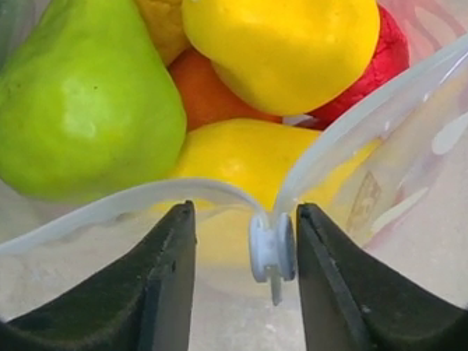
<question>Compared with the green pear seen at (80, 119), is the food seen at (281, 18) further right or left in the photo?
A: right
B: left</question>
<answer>A</answer>
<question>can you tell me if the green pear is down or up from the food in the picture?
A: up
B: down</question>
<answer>B</answer>
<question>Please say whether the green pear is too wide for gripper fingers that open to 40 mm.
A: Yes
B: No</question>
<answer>A</answer>
